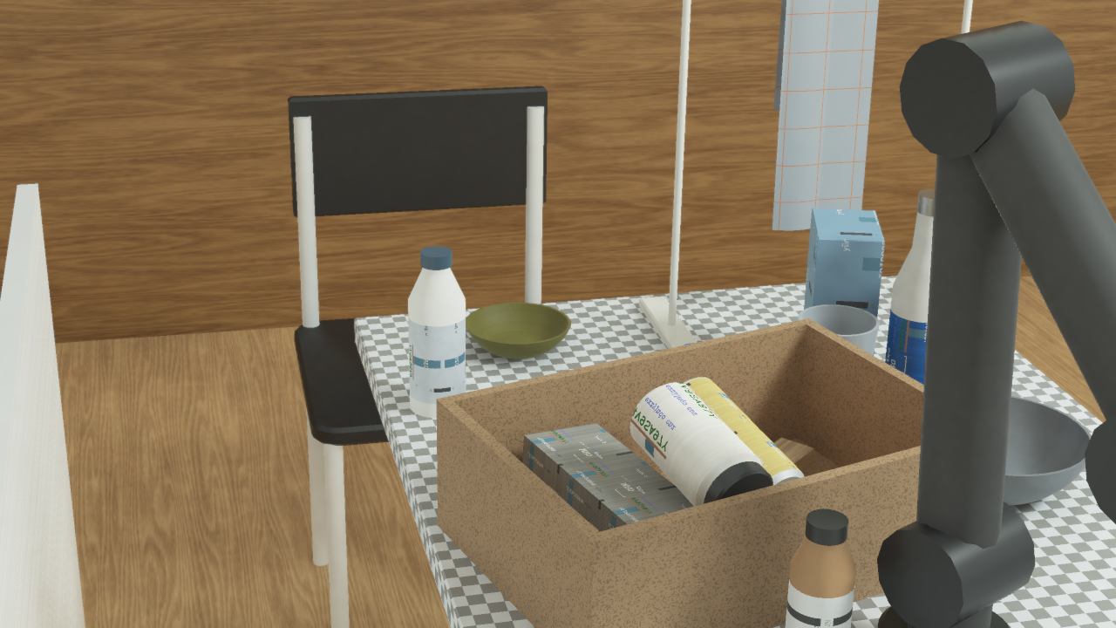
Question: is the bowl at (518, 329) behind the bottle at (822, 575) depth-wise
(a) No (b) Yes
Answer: b

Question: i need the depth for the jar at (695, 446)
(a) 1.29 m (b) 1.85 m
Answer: a

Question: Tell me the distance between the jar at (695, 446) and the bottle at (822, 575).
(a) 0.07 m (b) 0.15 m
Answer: b

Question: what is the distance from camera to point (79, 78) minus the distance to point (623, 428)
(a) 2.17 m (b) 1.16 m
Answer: a

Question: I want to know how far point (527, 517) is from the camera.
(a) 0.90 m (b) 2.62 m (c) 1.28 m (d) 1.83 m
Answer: c

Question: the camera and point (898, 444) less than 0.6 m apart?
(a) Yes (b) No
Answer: b

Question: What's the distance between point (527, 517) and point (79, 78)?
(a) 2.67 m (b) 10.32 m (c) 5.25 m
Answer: a

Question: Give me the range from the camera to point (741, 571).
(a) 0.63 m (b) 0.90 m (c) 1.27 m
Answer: c

